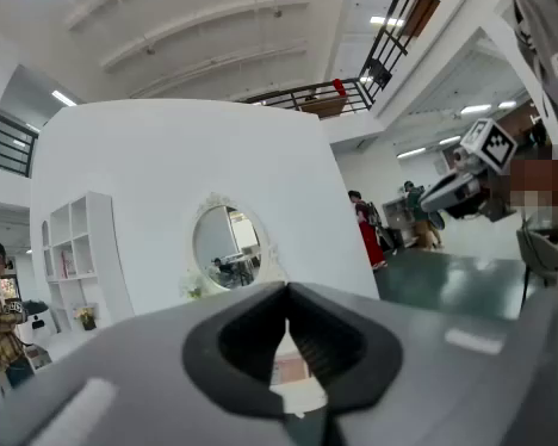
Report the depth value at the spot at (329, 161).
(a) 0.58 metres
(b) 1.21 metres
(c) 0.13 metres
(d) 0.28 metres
(b) 1.21 metres
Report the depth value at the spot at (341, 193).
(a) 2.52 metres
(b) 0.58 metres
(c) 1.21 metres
(c) 1.21 metres
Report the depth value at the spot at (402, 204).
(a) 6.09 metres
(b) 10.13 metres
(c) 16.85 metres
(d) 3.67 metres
(d) 3.67 metres
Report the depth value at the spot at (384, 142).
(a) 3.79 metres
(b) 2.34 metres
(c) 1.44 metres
(a) 3.79 metres
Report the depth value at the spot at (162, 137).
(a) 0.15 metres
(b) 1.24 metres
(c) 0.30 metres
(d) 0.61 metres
(b) 1.24 metres
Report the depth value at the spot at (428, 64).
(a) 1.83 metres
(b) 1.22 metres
(b) 1.22 metres
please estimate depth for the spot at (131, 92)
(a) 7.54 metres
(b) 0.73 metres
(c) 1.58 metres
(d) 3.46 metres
(d) 3.46 metres
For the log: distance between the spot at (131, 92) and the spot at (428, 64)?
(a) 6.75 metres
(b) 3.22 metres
(a) 6.75 metres
